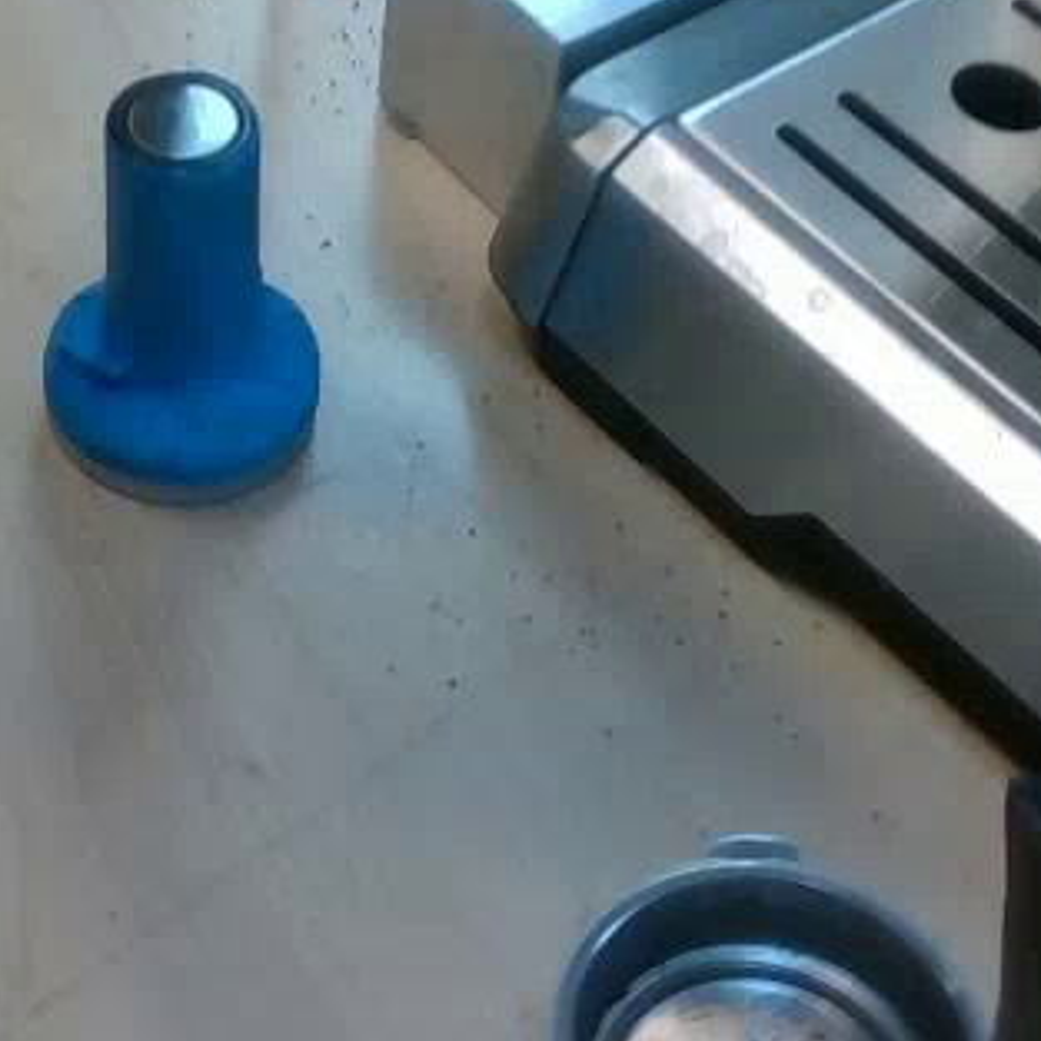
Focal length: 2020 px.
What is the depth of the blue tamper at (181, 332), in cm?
36.0
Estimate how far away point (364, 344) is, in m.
0.399
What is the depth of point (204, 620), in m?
0.356
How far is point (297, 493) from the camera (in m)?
0.375
